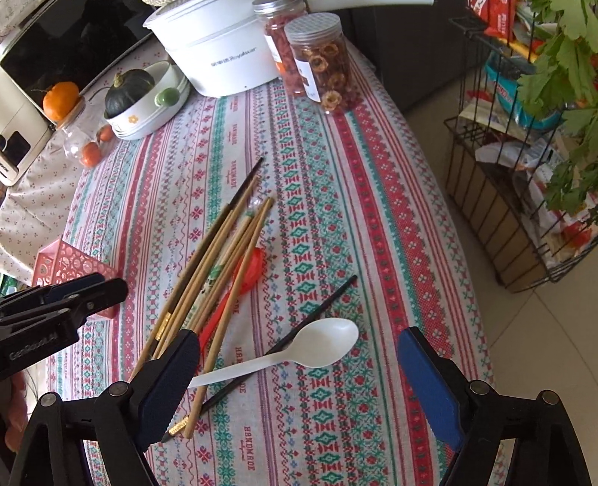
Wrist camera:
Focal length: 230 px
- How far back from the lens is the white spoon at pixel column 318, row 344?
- Approximately 0.203 m.
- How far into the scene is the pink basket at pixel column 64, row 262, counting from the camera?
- Approximately 0.222 m.
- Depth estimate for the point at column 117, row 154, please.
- Approximately 0.420 m.
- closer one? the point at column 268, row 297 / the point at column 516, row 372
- The point at column 268, row 297.
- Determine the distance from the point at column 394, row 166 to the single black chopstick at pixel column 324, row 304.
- Approximately 0.154 m.
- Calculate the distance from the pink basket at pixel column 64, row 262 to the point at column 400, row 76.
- Approximately 0.722 m.
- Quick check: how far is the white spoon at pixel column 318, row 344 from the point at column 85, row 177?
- Approximately 0.575 m.
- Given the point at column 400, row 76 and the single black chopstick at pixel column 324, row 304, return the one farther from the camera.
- The point at column 400, row 76.
